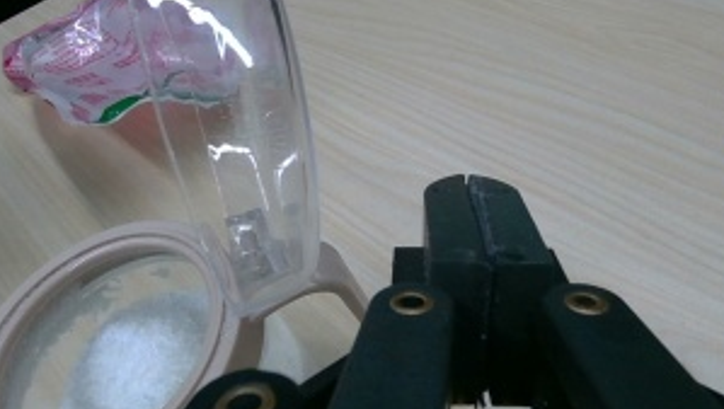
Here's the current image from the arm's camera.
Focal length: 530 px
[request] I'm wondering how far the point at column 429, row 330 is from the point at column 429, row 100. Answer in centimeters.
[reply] Just about 26.3 cm.
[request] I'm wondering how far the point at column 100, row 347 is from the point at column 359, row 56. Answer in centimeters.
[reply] Just about 24.4 cm.
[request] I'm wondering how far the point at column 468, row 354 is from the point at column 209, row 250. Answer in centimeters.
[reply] Just about 9.6 cm.
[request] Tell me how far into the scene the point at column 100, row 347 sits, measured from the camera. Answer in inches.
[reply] I'd say 7.1 in.
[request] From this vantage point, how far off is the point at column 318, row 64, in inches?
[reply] Close to 14.3 in.
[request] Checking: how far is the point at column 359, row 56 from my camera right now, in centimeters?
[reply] Maybe 35.7 cm.
